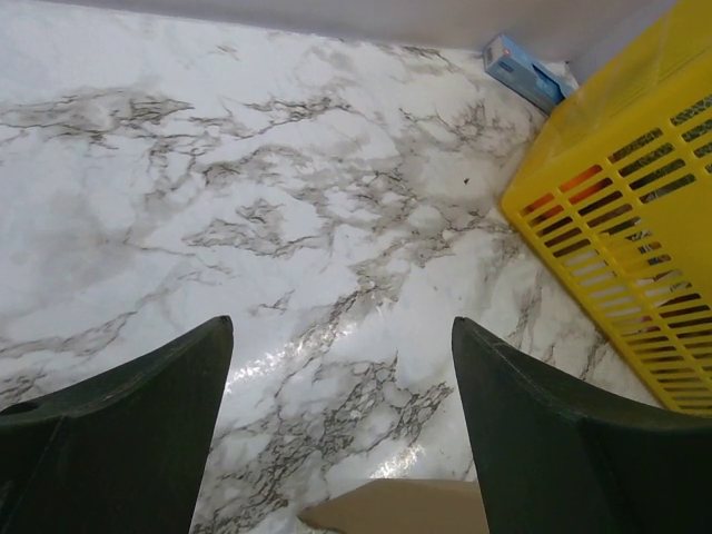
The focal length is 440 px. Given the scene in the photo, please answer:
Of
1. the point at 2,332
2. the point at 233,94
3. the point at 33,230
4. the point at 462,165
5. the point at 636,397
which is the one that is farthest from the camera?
the point at 636,397

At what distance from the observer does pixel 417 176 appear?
402 mm

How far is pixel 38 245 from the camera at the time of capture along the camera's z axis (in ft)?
0.713

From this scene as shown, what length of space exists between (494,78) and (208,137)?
0.412 metres

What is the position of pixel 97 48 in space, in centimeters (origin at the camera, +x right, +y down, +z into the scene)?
(-16.5, -14.1, 27.1)

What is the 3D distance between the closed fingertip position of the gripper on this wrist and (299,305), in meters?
0.143

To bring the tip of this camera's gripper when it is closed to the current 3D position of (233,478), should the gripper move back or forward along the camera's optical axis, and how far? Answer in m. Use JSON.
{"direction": "forward", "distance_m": 0.082}

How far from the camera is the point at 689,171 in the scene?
32.6 centimetres

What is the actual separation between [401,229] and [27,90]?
0.261 m

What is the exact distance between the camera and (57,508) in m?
0.066

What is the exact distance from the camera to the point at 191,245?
261 millimetres

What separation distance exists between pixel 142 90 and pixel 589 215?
1.226 feet

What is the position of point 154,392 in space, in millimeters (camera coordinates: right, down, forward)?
(-44, 26, 94)

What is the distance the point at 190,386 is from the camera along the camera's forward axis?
0.113 m

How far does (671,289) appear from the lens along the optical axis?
0.399m

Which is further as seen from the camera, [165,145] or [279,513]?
[165,145]

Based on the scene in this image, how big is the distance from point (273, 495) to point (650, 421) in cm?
22.3

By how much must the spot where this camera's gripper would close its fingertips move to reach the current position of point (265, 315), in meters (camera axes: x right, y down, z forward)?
(-0.052, 0.008, 0.123)

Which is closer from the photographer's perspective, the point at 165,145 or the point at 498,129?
the point at 165,145

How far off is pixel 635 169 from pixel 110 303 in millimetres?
387

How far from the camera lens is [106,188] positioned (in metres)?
0.245

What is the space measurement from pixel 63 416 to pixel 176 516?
53mm

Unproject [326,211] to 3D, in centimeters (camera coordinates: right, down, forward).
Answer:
(-2.4, -4.5, 32.7)

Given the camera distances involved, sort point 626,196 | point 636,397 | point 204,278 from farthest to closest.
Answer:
point 636,397 → point 626,196 → point 204,278

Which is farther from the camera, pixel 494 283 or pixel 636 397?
pixel 636 397

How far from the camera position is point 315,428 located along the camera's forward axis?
265mm

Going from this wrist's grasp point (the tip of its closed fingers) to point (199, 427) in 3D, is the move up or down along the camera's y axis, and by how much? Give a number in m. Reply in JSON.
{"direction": "down", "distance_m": 0.024}
